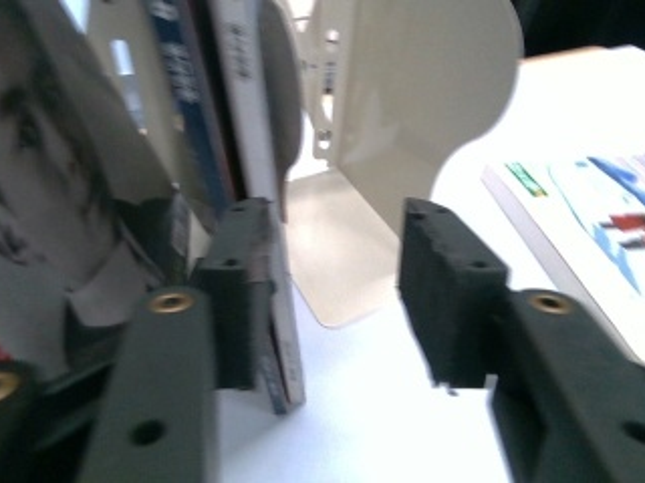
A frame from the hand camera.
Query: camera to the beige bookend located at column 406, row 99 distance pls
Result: That's 0.26m.
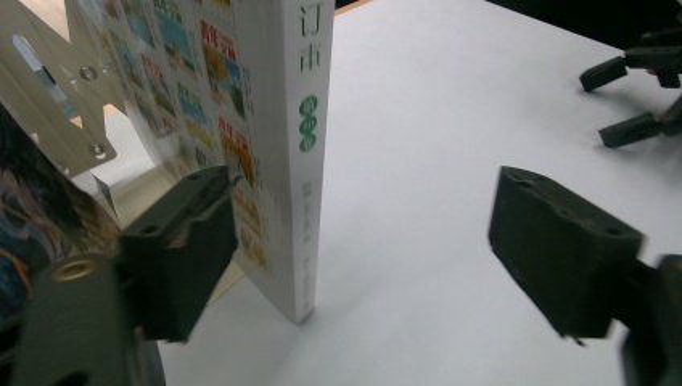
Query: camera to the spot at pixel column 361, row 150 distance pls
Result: That's 0.32m.
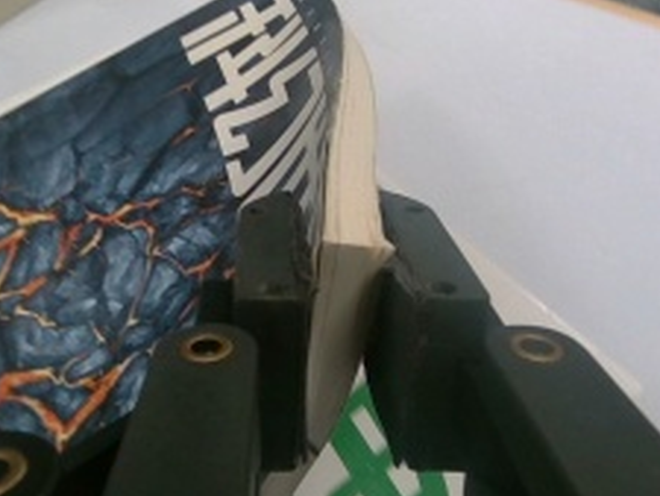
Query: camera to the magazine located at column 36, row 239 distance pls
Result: That's 0.22m.
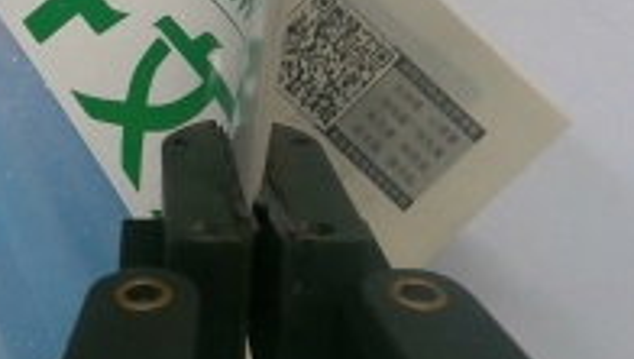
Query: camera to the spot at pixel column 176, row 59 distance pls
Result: That's 0.16m.
